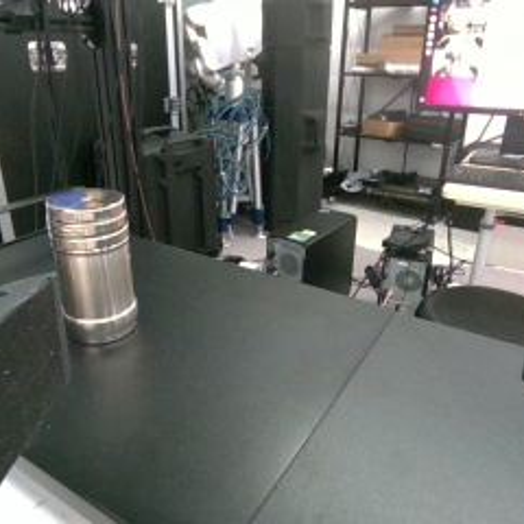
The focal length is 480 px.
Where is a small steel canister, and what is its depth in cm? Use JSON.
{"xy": [86, 212], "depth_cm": 23.4}
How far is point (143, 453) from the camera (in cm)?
19.5
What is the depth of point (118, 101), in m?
1.288
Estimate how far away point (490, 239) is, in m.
1.512
